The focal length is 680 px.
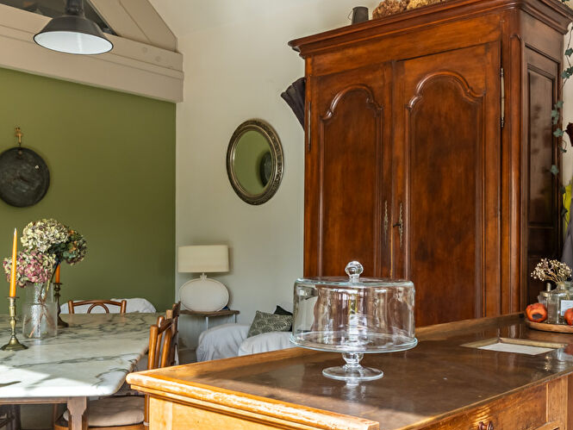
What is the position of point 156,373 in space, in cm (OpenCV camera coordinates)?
(-27, 33, 138)

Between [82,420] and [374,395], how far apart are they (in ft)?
4.99

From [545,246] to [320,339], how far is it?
271 centimetres

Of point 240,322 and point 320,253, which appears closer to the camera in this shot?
point 320,253

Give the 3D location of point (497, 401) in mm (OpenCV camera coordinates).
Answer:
(438, 393, 1425)

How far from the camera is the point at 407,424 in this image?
1.13 metres

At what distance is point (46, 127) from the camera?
211 inches

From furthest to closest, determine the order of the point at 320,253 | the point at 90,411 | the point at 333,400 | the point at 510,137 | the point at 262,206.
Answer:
the point at 262,206, the point at 320,253, the point at 510,137, the point at 90,411, the point at 333,400

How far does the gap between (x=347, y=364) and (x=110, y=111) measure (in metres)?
4.77

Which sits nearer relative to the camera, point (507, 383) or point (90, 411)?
point (507, 383)

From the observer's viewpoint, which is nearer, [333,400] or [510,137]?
[333,400]

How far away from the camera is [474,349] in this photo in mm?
1981

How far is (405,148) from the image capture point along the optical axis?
12.8 ft

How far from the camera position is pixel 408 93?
12.9ft

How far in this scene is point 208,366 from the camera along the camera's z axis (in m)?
1.53

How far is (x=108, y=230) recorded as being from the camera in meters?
5.75

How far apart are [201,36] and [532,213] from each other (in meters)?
3.62

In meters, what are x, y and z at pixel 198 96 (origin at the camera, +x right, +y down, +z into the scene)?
(-0.81, -1.06, 6.21)

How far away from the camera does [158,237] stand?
6164 millimetres

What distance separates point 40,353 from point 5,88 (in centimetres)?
305

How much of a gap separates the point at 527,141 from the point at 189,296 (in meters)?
3.09

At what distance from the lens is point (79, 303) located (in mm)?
4669

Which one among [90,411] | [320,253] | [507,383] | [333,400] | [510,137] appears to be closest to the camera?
[333,400]
